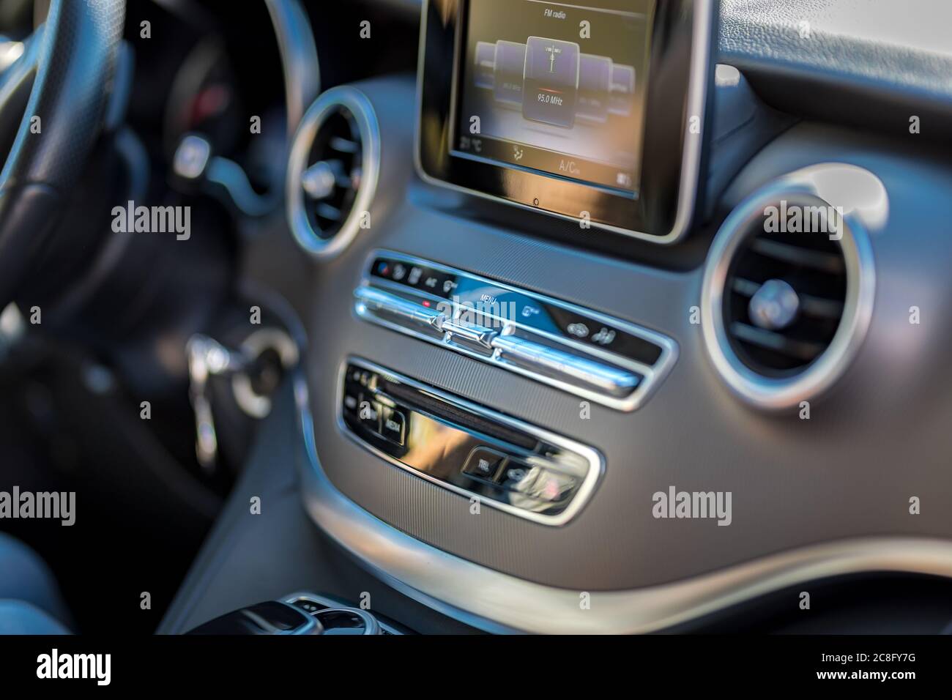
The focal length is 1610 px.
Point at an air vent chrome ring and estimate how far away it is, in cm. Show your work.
Position in the image: (851, 304)
Edges: (775, 409), (802, 177)
Apparent size = √((802 − 775)² + (409 − 177)²) = 234 px
Real size ≈ 11.0 cm
Distance = focal length × real size / apparent size = 1610 × 11.0 / 234 = 75.7 cm
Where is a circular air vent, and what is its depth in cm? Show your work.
Position in the image: (786, 297)
Edges: (768, 408), (802, 192)
Apparent size = √((802 − 768)² + (408 − 192)²) = 219 px
Real size ≈ 10.3 cm
Distance = focal length × real size / apparent size = 1610 × 10.3 / 219 = 75.7 cm
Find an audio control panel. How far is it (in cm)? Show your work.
Position in the image: (517, 329)
Edges: (362, 280), (663, 377)
Apparent size = √((663 − 362)² + (377 − 280)²) = 316 px
Real size ≈ 16.7 cm
Distance = focal length × real size / apparent size = 1610 × 16.7 / 316 = 85.1 cm
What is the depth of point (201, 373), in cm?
109.9
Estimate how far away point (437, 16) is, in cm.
88.4
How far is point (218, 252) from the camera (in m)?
1.106
